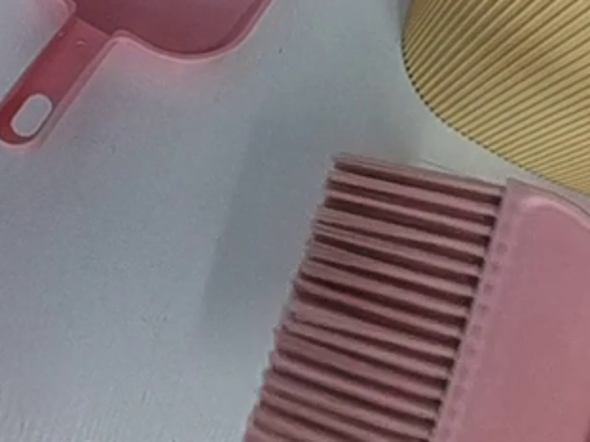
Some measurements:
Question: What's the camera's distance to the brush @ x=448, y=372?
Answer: approximately 19.2 cm

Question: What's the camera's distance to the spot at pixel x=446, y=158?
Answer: approximately 36.4 cm

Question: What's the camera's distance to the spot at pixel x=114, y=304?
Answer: approximately 30.9 cm

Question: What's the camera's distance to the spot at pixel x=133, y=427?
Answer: approximately 30.0 cm

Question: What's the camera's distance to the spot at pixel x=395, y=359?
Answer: approximately 20.0 cm

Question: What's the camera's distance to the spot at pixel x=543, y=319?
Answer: approximately 18.7 cm

